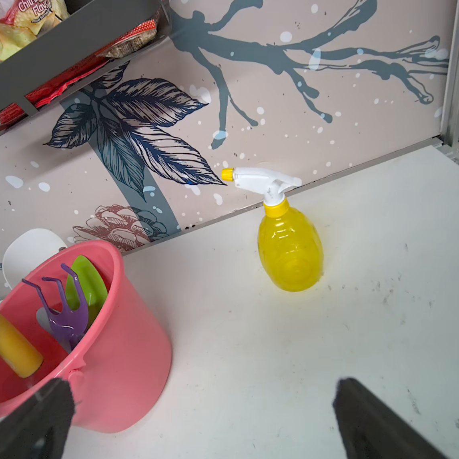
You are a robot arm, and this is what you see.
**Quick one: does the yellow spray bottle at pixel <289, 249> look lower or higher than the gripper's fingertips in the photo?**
The yellow spray bottle at pixel <289, 249> is higher in the photo.

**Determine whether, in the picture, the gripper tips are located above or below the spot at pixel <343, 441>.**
The gripper tips appear above the spot at pixel <343, 441> in the picture.

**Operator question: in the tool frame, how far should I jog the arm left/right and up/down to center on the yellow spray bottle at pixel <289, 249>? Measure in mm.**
Shift 110 mm to the right and 84 mm down.

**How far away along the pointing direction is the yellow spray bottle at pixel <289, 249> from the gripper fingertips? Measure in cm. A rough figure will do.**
25 cm in the pointing direction.

